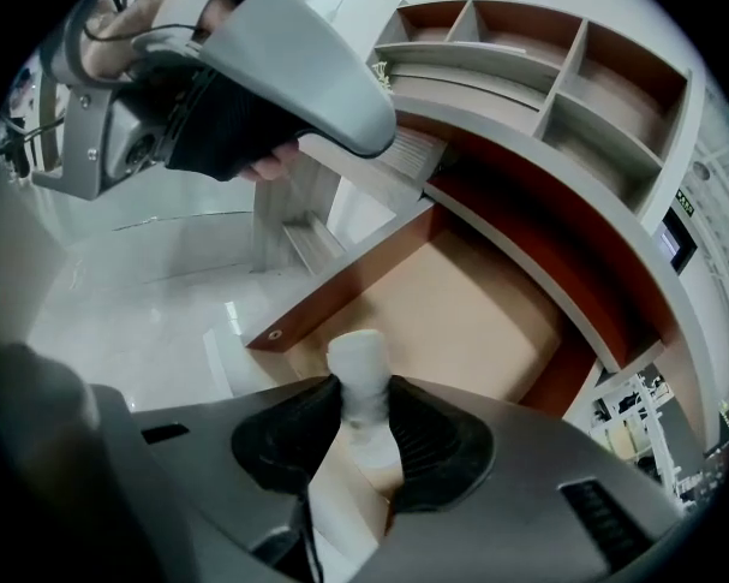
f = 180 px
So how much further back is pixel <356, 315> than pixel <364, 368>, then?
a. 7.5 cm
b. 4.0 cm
a.

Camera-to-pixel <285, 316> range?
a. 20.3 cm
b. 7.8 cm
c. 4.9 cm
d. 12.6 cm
d.

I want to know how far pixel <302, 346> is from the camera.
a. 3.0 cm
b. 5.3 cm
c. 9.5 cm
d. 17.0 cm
d.

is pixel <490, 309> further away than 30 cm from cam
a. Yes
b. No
b.

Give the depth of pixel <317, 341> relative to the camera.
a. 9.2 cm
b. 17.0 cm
b.

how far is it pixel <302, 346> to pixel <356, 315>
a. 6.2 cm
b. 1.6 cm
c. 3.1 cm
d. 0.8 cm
a.

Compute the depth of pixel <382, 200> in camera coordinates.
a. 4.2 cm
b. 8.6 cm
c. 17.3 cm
c.

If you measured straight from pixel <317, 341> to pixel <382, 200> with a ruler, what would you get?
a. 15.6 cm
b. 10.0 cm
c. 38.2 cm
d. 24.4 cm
a.

